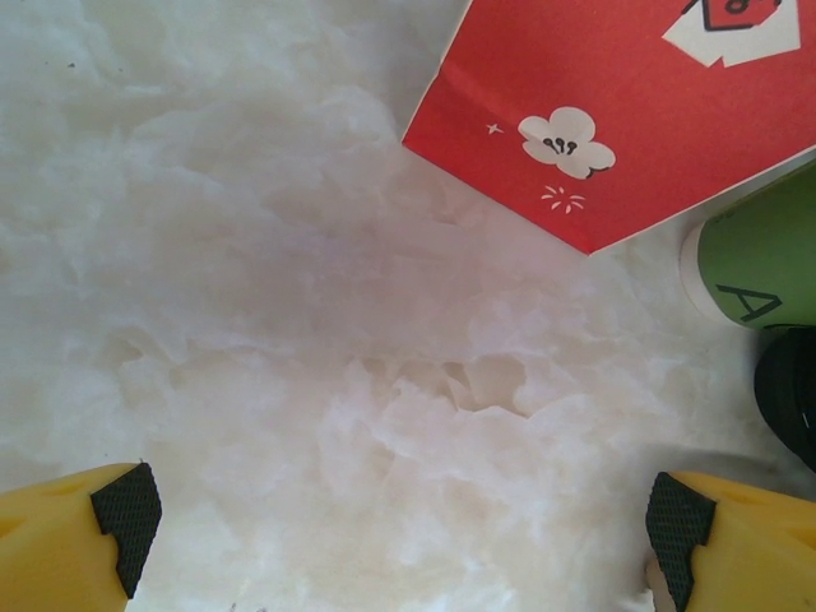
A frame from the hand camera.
Relative to where the jaws point in the wrist view, the red bag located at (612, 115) is 6 cm up.
With the gripper as reference, the red bag sits to the right.
Along the gripper's pointing direction, the red bag lies ahead of the fingertips by 11 cm.
